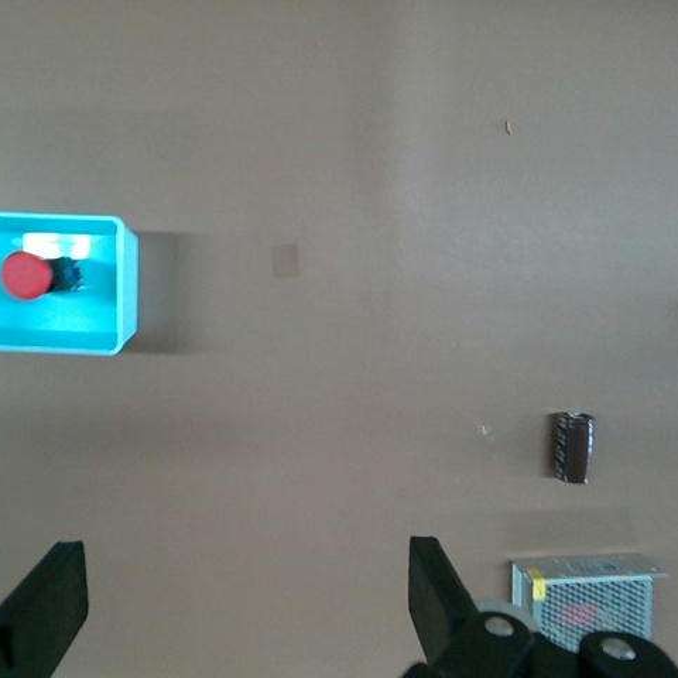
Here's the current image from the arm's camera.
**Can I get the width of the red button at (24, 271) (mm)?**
39 millimetres.

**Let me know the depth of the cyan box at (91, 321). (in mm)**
506 millimetres.

